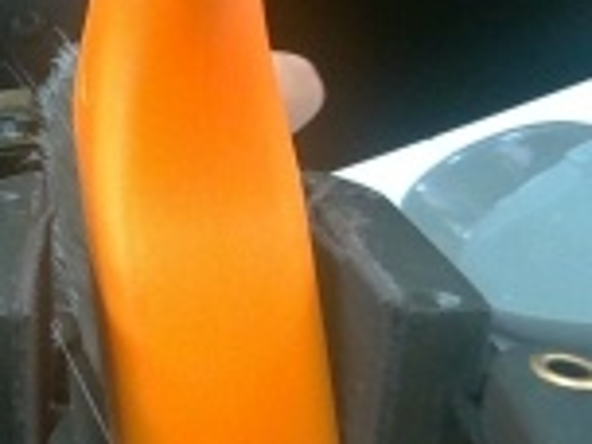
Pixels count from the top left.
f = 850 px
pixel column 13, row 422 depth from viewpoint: 7.2 centimeters
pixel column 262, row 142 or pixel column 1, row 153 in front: pixel column 262, row 142
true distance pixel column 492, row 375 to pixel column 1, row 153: 12.4 centimeters
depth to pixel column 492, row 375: 7.8 centimeters
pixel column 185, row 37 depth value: 8.1 centimeters
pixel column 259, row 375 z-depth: 8.2 centimeters
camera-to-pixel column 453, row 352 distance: 8.0 centimeters
